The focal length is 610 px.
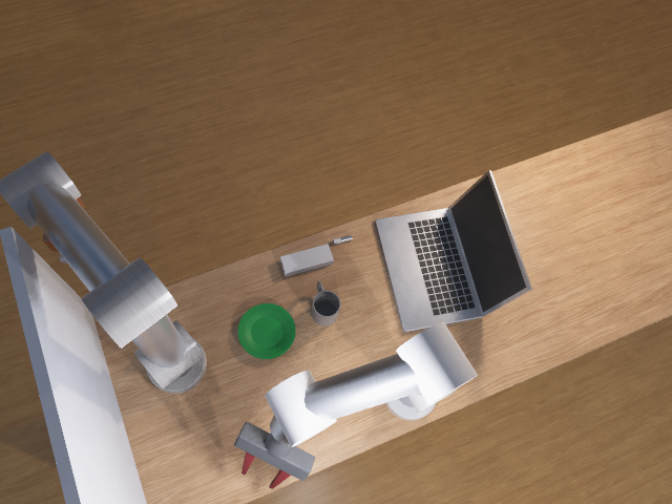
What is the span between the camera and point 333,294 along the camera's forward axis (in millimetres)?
1478

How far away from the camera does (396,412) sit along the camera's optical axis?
1.42 metres

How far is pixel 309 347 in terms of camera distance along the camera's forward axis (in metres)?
1.50

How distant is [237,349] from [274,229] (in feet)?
3.58

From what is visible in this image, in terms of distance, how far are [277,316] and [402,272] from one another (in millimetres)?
342

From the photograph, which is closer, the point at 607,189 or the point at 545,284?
the point at 545,284

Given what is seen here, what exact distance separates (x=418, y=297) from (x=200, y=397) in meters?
0.59

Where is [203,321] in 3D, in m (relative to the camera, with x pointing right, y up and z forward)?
(-0.327, -0.172, 1.499)

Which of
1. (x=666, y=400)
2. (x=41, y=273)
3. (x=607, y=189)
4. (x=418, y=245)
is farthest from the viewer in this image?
(x=666, y=400)

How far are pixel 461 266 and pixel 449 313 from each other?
5.34 inches

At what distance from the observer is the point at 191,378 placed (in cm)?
141.1

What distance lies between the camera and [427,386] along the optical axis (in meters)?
0.99

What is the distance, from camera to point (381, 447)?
2.22m

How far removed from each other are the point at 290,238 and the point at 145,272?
1537 millimetres

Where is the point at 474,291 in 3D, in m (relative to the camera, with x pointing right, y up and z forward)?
(0.358, -0.102, 1.575)

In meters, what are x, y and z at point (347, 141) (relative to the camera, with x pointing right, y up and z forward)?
(0.049, 0.494, 2.714)

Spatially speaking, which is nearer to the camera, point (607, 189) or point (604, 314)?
point (604, 314)

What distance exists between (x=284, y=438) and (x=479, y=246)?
718 mm

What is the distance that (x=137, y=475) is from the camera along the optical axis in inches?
52.73

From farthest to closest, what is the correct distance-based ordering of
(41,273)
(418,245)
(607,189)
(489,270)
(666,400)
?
1. (666,400)
2. (607,189)
3. (418,245)
4. (489,270)
5. (41,273)

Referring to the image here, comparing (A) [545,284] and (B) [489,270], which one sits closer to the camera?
(B) [489,270]

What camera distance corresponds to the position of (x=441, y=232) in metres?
1.63

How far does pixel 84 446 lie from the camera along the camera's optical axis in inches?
40.17
